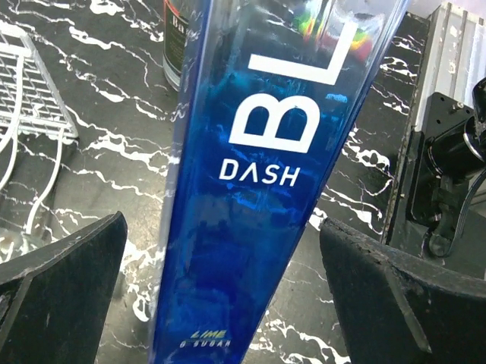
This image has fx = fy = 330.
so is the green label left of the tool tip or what Yes.
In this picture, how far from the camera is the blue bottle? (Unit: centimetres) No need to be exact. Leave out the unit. 10
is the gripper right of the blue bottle No.
